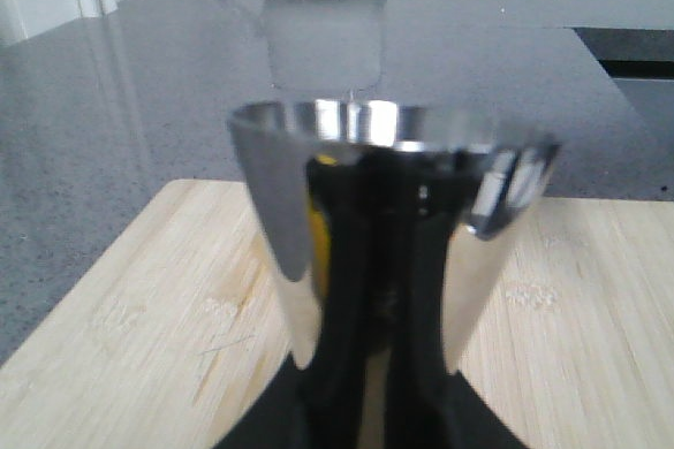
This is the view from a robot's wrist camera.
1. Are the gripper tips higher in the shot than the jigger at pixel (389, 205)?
No.
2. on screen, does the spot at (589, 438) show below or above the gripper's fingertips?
The spot at (589, 438) appears below the gripper's fingertips in the camera image.
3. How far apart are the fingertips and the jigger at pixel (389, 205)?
It measures 6.6 centimetres.
